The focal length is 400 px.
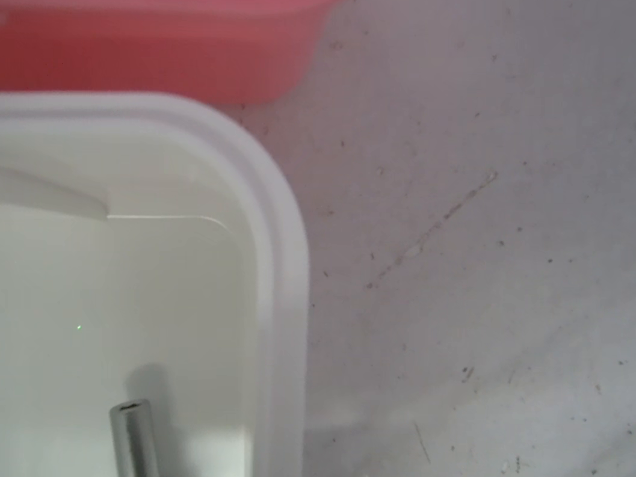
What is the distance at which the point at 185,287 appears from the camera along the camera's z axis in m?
0.12

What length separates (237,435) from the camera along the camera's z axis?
0.12m

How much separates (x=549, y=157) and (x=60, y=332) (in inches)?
6.59

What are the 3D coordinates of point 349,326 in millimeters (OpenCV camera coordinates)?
(10, 28, 136)

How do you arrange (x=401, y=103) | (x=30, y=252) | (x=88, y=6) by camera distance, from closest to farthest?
(x=88, y=6) → (x=30, y=252) → (x=401, y=103)

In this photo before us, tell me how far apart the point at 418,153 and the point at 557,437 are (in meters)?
0.10

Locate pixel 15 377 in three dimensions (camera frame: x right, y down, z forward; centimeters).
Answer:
(-9.5, 4.1, 11.3)

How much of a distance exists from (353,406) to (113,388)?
3.10 inches

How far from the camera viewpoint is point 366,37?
0.14 metres

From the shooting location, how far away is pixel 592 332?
14.8 cm

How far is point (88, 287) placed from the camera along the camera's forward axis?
11.8 centimetres

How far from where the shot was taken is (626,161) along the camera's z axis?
0.498 ft

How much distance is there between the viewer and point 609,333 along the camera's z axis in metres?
0.15

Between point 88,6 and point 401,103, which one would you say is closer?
point 88,6

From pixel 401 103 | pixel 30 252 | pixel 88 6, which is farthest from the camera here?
pixel 401 103

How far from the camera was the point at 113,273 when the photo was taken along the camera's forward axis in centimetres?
11.9

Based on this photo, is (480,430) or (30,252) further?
(480,430)

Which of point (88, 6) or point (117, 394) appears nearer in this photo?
point (88, 6)

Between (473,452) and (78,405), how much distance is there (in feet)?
0.43

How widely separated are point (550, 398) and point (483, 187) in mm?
71

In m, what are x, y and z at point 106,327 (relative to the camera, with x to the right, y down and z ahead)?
(-0.067, 0.026, 0.118)

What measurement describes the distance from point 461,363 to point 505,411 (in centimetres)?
2.2

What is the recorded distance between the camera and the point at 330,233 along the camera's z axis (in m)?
0.14
